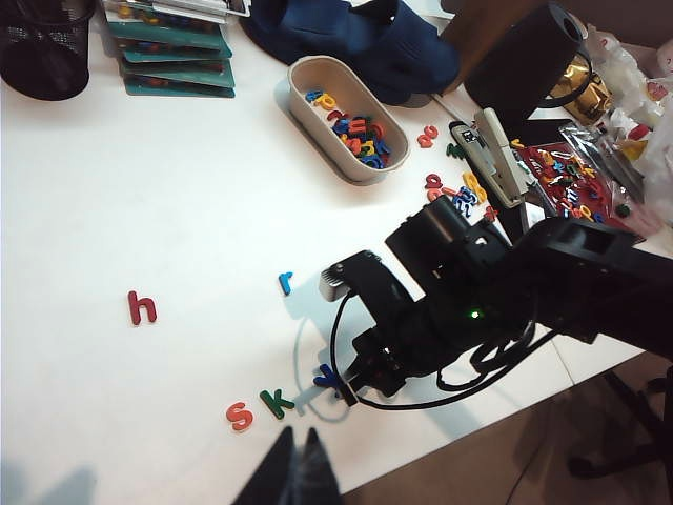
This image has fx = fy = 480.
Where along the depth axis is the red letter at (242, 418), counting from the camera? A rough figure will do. approximately 438 millimeters
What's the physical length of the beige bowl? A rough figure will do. approximately 187 millimeters
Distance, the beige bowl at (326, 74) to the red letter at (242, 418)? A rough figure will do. approximately 467 millimeters
